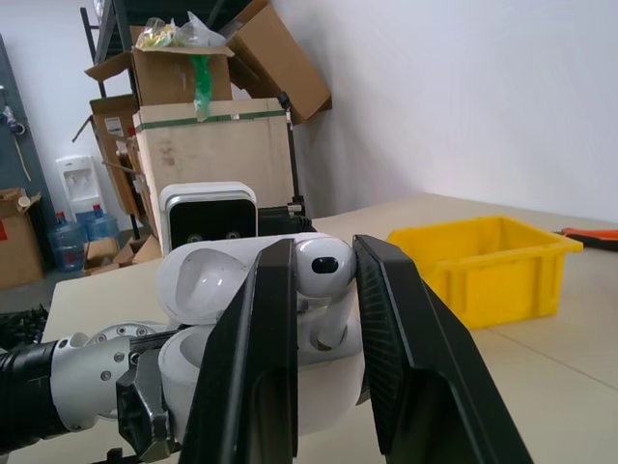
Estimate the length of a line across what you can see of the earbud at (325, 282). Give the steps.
Real size ≈ 2.9 cm
Edge pixels: (325, 237), (325, 348)
Apparent size = 348 - 237 = 111 px
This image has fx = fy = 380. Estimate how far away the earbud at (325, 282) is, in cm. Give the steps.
Depth = focal length × real size / apparent size = 380 × 2.9 / 111 = 9.9 cm
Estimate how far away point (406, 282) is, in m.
0.071
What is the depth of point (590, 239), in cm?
54.7
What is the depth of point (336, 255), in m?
0.093
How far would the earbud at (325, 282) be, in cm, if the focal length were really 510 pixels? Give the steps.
Depth = focal length × real size / apparent size = 510 × 2.9 / 111 = 13.3 cm
